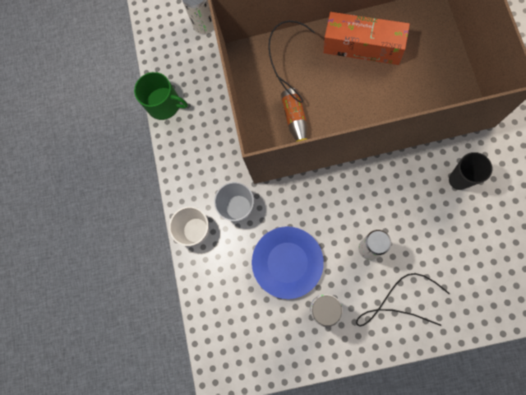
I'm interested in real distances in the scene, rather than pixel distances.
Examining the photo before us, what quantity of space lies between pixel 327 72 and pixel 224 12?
0.968ft

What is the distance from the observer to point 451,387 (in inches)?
63.55

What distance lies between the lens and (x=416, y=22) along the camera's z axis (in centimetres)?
118.0

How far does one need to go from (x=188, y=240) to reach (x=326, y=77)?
0.54 metres

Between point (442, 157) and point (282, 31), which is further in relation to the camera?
point (282, 31)

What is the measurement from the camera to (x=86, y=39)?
2047mm

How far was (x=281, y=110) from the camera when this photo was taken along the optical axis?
116.1 cm

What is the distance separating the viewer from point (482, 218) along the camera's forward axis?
1.06 meters

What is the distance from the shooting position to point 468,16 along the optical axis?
1097mm

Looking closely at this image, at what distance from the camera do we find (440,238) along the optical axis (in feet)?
3.48

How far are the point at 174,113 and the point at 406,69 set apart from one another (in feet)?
1.97

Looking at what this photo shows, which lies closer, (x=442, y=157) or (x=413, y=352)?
(x=413, y=352)

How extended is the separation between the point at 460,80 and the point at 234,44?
58.3 centimetres

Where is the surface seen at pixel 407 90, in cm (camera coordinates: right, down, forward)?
(36.1, -26.8, 114.3)

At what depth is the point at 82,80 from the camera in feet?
6.58

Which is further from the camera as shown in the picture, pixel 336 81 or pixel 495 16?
pixel 336 81

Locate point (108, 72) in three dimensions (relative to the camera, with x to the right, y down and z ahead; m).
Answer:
(-0.675, -0.549, 2.003)
